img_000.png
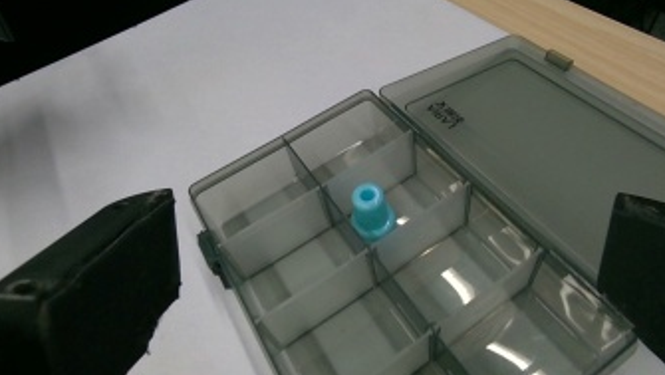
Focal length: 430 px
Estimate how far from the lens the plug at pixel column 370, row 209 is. 228 mm
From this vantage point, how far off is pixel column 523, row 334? 211 mm
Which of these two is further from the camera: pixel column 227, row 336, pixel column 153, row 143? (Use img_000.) pixel column 153, row 143
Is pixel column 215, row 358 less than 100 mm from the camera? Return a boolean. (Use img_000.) false
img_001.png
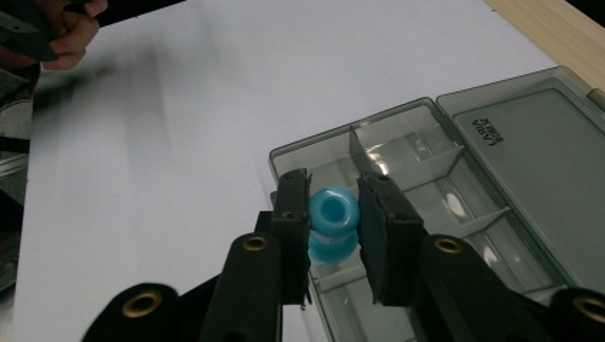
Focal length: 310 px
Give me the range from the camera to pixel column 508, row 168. 235 mm
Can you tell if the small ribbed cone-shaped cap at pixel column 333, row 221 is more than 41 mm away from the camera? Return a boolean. true
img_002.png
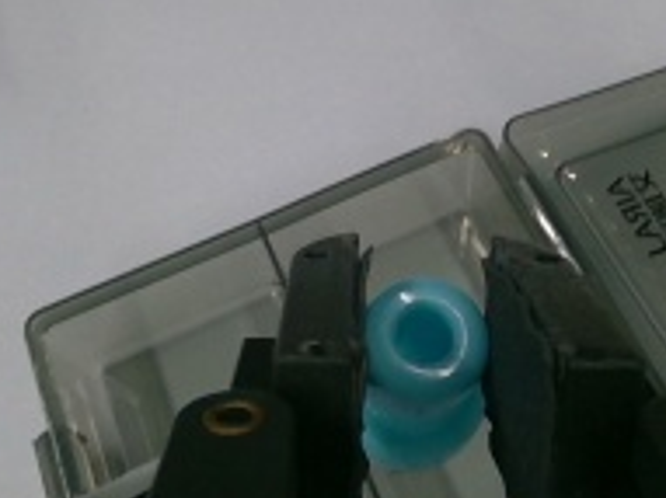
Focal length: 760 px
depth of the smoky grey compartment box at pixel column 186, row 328 229 mm
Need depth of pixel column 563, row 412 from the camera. 70 mm
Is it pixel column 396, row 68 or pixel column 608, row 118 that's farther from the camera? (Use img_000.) pixel column 396, row 68
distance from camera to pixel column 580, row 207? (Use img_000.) 241 mm
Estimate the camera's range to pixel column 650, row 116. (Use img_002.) 225 mm
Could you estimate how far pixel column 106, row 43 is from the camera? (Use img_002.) 284 mm
